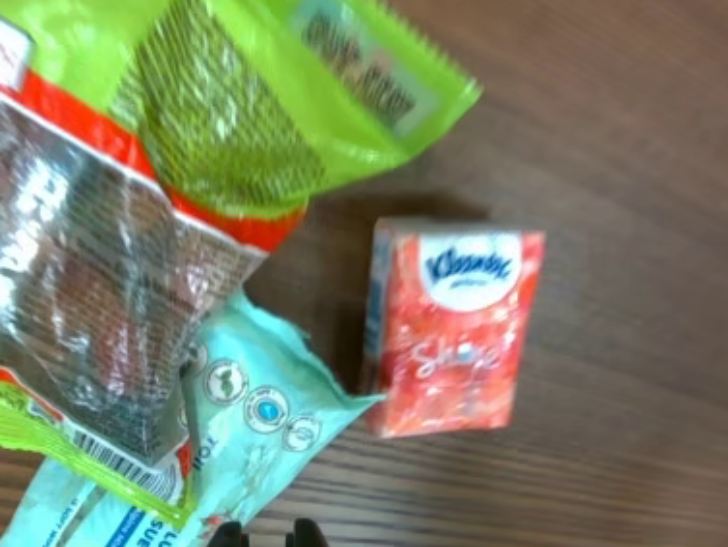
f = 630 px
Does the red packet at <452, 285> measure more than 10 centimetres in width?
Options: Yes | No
No
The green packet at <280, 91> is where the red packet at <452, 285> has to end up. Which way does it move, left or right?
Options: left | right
left
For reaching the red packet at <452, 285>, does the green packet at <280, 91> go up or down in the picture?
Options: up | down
down
